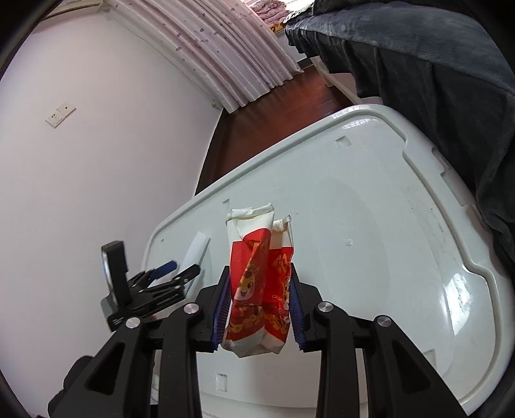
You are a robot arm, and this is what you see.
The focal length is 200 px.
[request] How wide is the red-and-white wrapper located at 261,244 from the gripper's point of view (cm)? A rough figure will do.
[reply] about 3 centimetres
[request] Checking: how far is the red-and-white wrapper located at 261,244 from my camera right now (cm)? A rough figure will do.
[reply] about 10 centimetres
